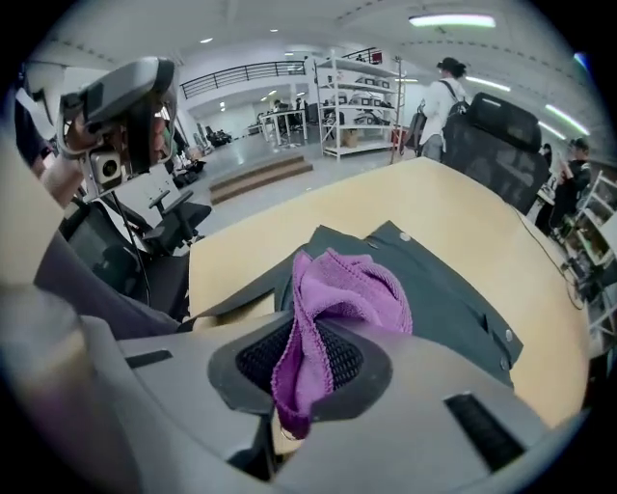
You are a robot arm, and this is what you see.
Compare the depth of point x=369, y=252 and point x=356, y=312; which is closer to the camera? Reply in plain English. Point x=356, y=312 sits closer.
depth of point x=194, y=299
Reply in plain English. Roughly 8 inches.
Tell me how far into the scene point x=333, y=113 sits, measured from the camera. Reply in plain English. I'd say 90 inches.
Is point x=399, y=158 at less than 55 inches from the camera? No
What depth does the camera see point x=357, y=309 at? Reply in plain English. It's about 4 inches away.
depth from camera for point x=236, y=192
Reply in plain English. Maybe 86 inches.
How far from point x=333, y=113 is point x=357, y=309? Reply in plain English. Looks like 135 inches.
